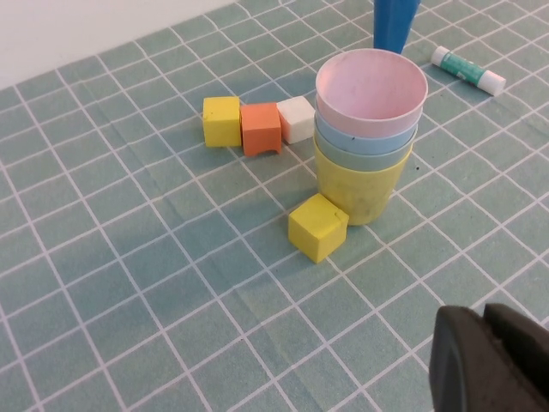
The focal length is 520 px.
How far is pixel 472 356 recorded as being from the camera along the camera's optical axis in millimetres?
90

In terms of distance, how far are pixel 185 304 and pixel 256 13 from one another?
443 millimetres

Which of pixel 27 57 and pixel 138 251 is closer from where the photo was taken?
pixel 138 251

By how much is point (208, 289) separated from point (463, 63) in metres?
0.383

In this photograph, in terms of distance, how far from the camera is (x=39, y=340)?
0.405 metres

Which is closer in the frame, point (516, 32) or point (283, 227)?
point (283, 227)

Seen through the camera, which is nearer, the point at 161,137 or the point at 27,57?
the point at 161,137

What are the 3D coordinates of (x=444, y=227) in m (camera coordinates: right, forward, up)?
(0.151, 0.468, -0.014)

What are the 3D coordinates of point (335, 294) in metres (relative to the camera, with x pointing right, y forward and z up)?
(0.049, 0.426, -0.068)

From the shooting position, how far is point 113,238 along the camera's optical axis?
466 millimetres

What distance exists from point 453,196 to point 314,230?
15.6 cm

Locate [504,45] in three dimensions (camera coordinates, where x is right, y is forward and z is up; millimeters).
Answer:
(280, 644, 204)

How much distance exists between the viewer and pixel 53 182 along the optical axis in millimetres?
510

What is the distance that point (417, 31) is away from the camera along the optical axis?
663mm

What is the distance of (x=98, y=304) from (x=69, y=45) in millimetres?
351

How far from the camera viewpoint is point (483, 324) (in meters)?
0.103

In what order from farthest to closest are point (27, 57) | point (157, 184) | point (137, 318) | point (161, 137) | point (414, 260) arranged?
point (27, 57), point (161, 137), point (157, 184), point (414, 260), point (137, 318)

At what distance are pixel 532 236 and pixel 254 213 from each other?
0.246m

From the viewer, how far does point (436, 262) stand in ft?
1.460

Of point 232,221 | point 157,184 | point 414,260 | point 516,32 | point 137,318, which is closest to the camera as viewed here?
point 137,318

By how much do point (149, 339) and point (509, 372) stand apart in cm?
35.4

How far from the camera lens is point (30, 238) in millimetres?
467

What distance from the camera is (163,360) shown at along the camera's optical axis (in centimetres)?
39.4
